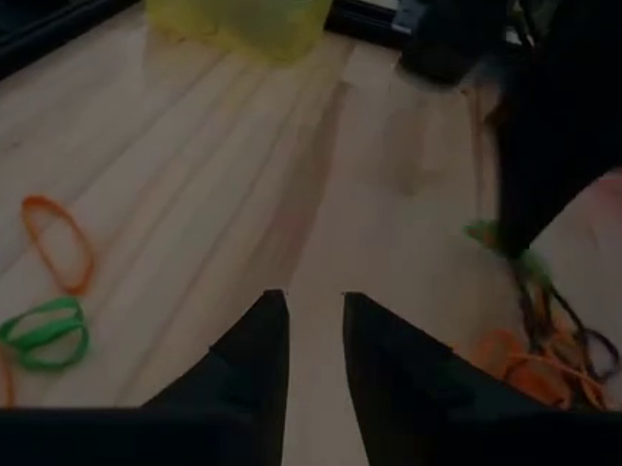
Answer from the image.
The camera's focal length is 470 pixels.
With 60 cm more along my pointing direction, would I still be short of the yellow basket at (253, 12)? no
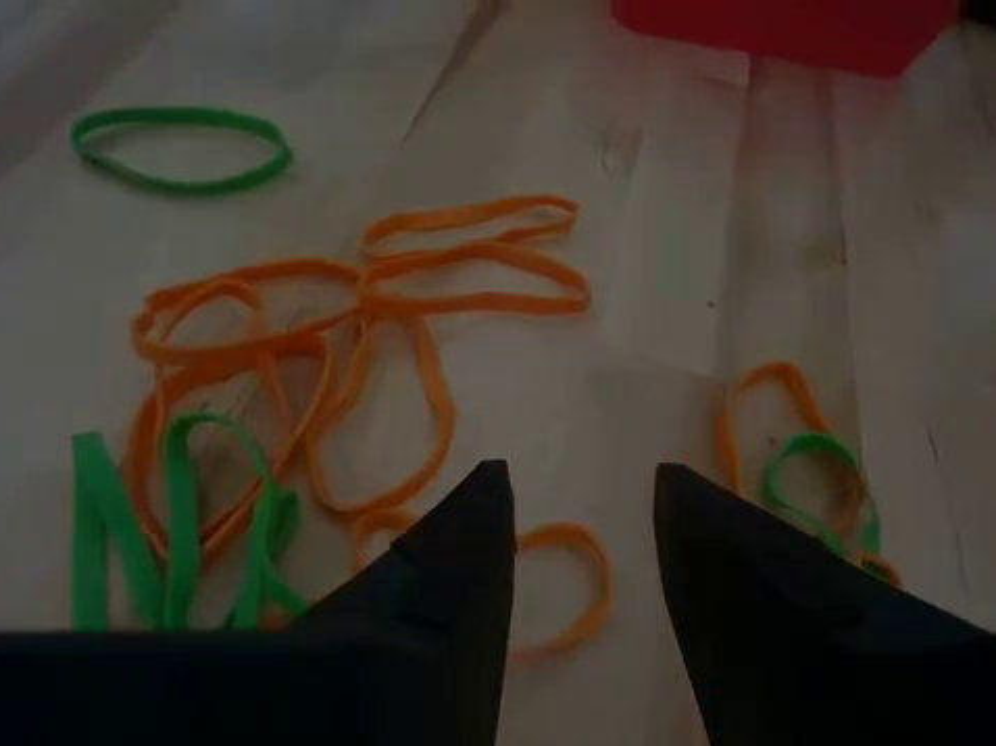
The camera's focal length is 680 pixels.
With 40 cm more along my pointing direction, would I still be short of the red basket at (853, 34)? no
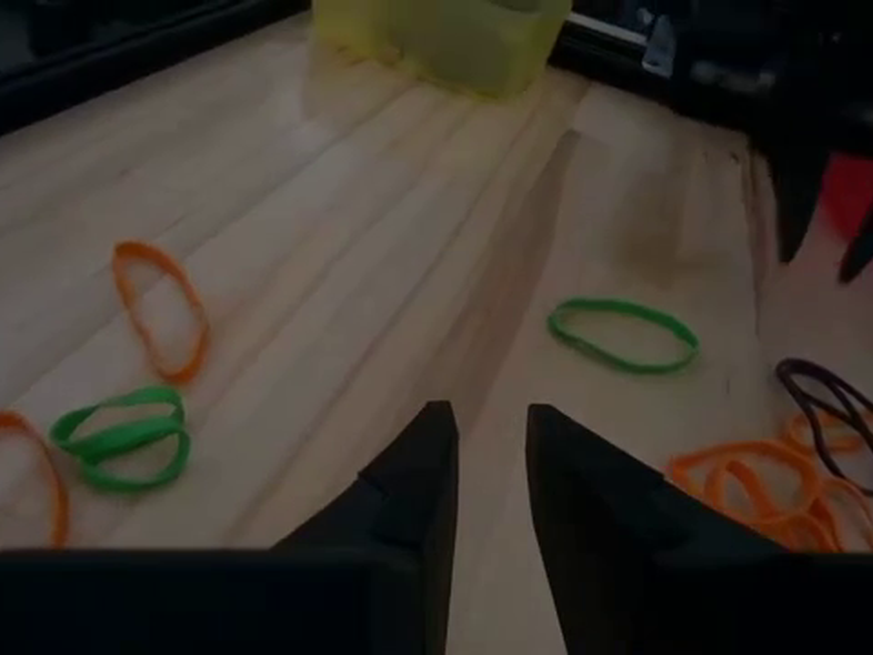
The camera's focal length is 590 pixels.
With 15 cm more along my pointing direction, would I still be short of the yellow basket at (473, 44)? yes
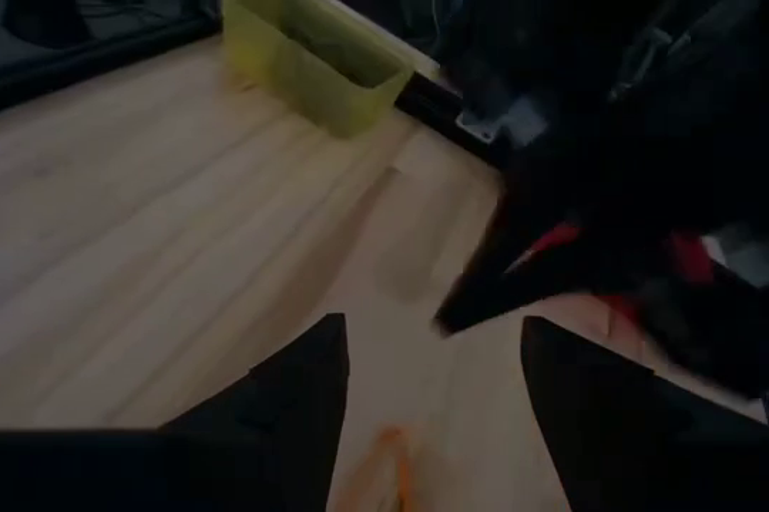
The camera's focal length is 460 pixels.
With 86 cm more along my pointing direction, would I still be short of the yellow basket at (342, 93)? no
